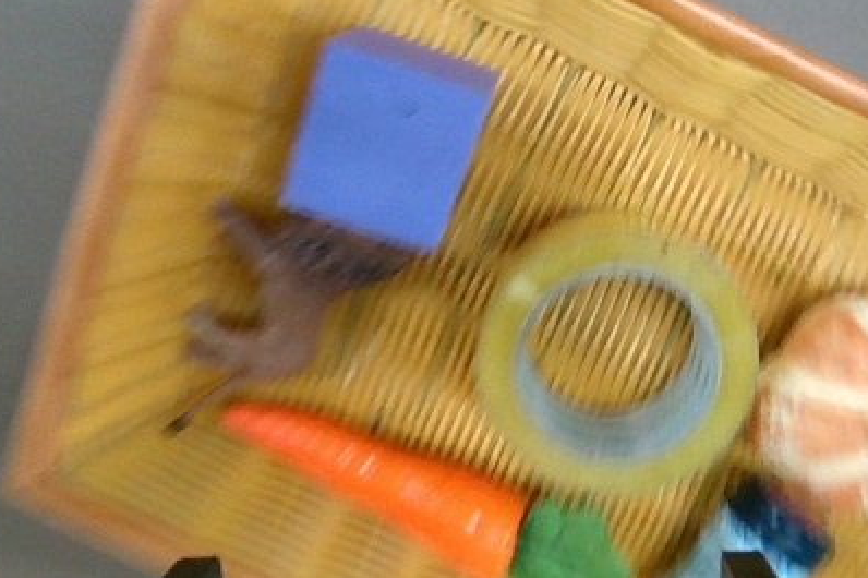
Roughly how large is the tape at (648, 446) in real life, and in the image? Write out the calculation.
Actual size ≈ 11.0 cm
Edges: (486, 312), (749, 411)
Apparent size = √((749 - 486)² + (411 - 312)²) = 281 px
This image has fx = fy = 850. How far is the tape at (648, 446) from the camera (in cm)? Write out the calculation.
Depth = focal length · actual size / apparent size = 850 · 11.0 / 281 = 33.3 cm
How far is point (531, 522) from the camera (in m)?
0.367
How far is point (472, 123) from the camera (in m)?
0.297
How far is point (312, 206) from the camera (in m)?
0.304
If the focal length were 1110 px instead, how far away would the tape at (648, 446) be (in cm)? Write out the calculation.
Depth = focal length · actual size / apparent size = 1110 · 11.0 / 281 = 43.5 cm
